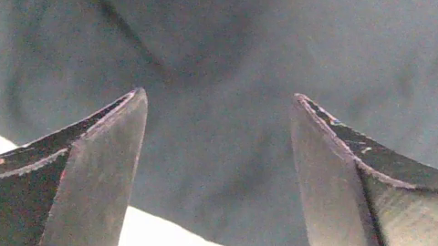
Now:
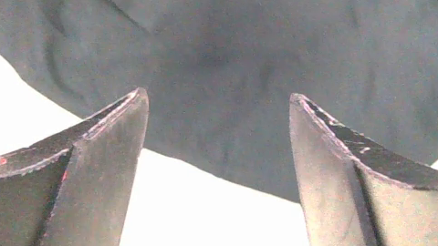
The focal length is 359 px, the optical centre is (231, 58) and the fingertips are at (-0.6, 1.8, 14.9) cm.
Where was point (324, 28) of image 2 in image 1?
[373, 95]
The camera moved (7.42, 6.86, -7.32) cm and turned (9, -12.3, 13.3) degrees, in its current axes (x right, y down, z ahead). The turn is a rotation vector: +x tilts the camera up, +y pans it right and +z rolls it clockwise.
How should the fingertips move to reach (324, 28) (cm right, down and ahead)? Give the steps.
In image 1: (373, 95)
Lens distortion: small
Corrected for the turn = (373, 95) rotated by (-9, 12.3, -13.3) degrees = (489, 112)
Shift in x = 489 - 324 = 165 px
Pixels from centre = 489 - 231 = 258 px
Depth = (focal length * move right - pixels from centre * move ahead) / shift = (359 * 7.42 - 258 * (-7.32)) / 165 = (2663.78 - (-1888.56)) / 165 = 4552.34 / 165 = 27.6 cm
Right of the camera = (x - centre x) * depth / focal length = (324 - 231) * 27.6 / 359 = 7.1 cm
Down from the camera = (y - centre y) * depth / focal length = (28 - 58) * 27.6 / 359 = -2.3 cm
From the fingertips = (right, down, depth) - fingertips = (7.1, -2.3, 27.6) - (-0.6, 1.8, 14.9) = (7.7, -4.1, 12.7) cm
Between the fingers? no
